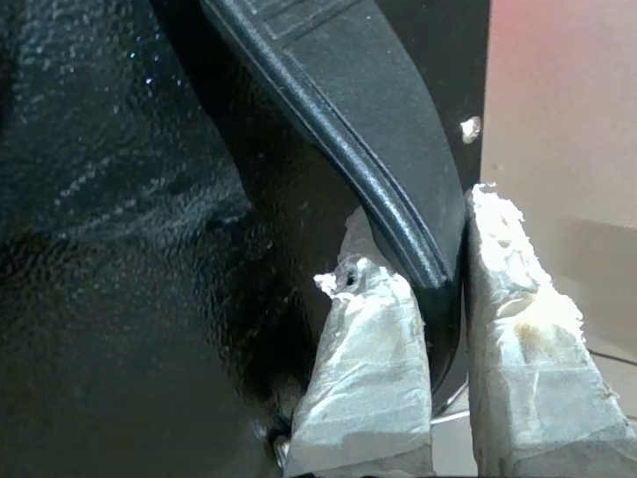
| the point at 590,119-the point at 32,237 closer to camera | the point at 32,237 |
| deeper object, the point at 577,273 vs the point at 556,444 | the point at 577,273 |
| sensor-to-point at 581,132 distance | 39.3cm |
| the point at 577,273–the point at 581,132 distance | 16.3cm |
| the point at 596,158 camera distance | 39.8cm |
